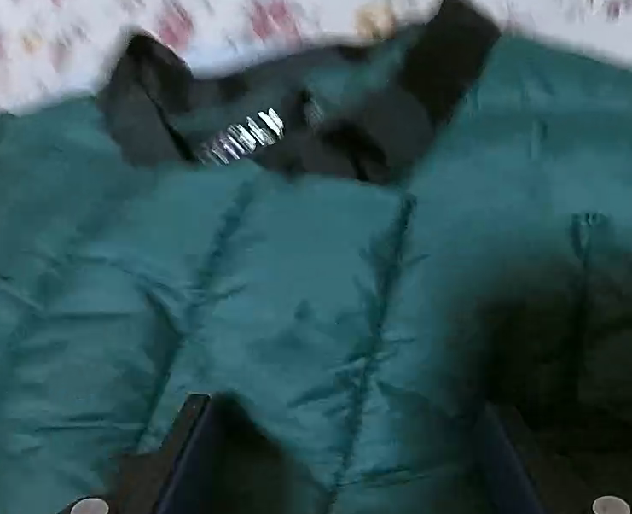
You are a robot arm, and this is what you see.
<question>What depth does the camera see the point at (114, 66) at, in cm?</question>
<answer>Close to 23.0cm.</answer>
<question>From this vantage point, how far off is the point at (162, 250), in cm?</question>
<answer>15.6cm.</answer>
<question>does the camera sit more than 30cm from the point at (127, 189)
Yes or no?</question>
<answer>no</answer>
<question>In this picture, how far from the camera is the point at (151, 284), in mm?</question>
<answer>150mm, roughly.</answer>
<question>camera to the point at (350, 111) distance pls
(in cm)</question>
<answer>Its depth is about 18.2cm.</answer>
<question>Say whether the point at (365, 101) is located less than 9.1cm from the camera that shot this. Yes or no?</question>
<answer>no</answer>
